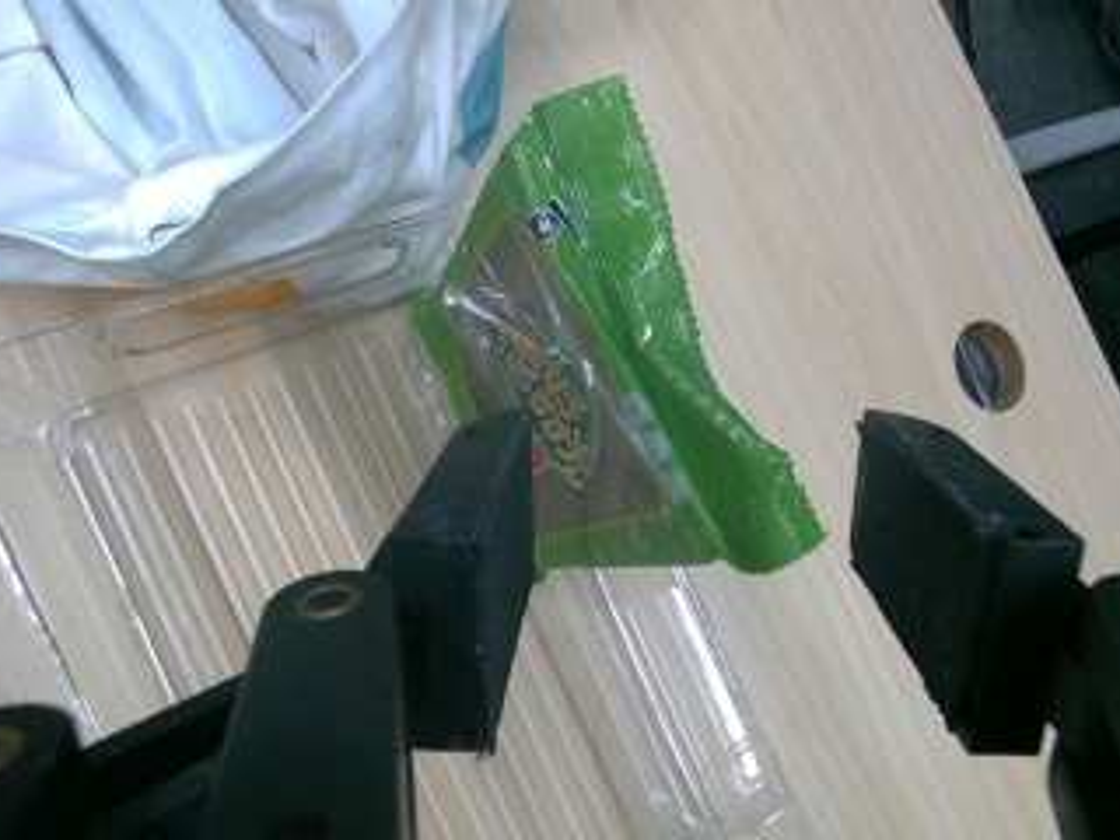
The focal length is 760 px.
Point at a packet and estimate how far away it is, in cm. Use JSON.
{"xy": [554, 320], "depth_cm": 18.9}
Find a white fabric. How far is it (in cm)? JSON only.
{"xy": [138, 141], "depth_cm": 25.3}
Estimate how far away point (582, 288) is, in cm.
17.3
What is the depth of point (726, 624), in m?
0.32
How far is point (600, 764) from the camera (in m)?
0.29
